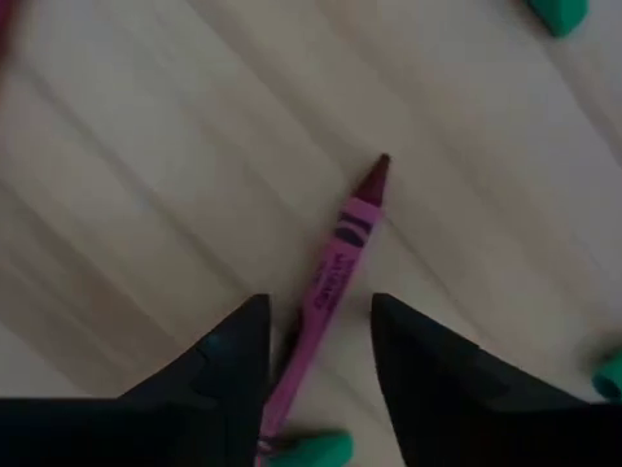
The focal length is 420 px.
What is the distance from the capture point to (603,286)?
0.118m

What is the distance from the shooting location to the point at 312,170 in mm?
102

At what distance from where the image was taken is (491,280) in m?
0.114

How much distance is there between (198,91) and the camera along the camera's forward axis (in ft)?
0.312

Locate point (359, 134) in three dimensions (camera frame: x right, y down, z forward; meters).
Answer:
(0.011, -0.024, 0.102)

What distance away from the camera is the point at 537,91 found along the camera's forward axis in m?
0.105

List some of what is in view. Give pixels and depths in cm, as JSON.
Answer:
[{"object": "magenta crayon", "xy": [332, 280], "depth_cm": 10.3}]

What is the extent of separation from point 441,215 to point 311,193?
1.31 inches

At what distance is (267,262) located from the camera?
105mm

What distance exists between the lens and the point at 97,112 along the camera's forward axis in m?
0.093

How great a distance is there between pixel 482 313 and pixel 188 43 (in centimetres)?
10.0

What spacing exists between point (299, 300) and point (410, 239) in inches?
1.26

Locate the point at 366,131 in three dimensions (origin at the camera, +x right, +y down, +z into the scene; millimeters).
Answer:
(13, -24, 102)

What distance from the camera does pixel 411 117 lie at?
0.102 meters

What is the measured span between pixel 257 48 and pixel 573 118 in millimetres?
79
